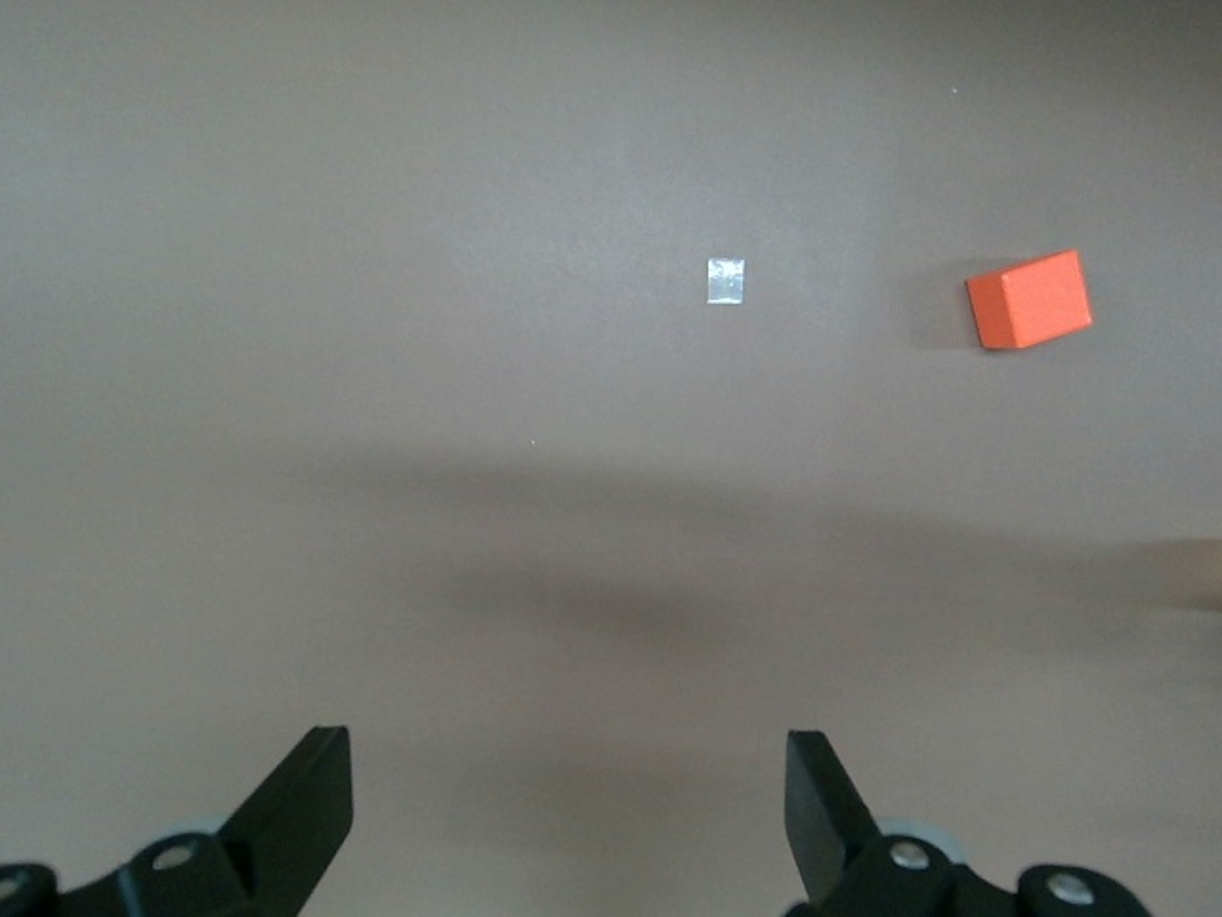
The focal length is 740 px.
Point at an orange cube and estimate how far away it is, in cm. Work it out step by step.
Pixel: (1028, 304)
Opposite edges: (1020, 265), (1041, 340)
Size in the image = sqrt((1041 - 1020)**2 + (340 - 265)**2) = 78 px
Physical size ~ 4.9 cm
Depth = focal length * physical size / size in the image = 740 * 4.9 / 78 = 46.5 cm
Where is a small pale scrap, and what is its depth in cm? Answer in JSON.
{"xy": [722, 268], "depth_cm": 50.1}
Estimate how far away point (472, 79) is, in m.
0.479
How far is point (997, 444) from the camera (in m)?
0.523
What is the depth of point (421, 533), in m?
0.531
